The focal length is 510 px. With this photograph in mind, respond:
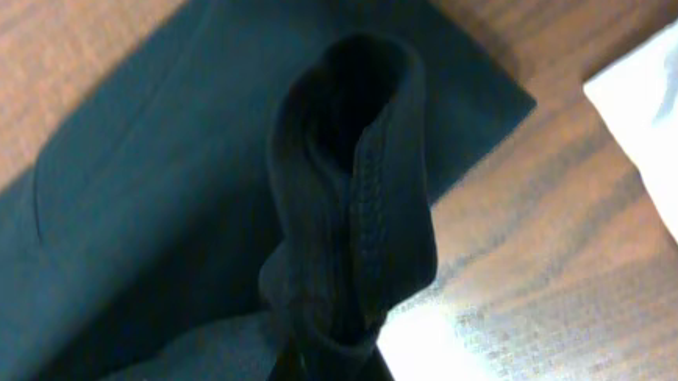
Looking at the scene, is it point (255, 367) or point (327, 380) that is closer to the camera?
point (327, 380)

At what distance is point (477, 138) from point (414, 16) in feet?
0.159

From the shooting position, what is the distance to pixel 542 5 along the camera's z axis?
0.170 m

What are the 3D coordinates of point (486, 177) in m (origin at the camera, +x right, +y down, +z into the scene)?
(0.053, -0.005, 0.183)

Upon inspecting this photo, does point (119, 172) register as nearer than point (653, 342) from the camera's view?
No

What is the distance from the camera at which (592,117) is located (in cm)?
17.2

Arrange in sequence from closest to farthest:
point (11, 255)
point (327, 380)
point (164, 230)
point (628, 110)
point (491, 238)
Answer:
point (327, 380), point (628, 110), point (491, 238), point (164, 230), point (11, 255)

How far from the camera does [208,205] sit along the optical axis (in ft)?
0.673

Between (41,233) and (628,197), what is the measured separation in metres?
0.241

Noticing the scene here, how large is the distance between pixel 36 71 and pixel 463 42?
180 mm

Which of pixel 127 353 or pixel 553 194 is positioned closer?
pixel 553 194

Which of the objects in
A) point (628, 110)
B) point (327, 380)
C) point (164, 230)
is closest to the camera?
point (327, 380)

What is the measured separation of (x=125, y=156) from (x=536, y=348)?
180 mm

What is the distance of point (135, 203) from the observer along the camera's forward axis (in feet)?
0.699

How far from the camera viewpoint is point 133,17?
0.204 m

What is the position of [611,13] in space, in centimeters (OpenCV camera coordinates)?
(9.0, -5.8, 16.6)

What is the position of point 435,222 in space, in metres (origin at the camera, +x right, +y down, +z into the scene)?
(0.036, 0.012, 0.190)

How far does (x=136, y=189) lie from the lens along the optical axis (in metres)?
0.212

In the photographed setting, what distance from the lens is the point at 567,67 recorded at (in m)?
0.171

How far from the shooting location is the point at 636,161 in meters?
0.167

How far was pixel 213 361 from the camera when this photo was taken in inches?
8.27
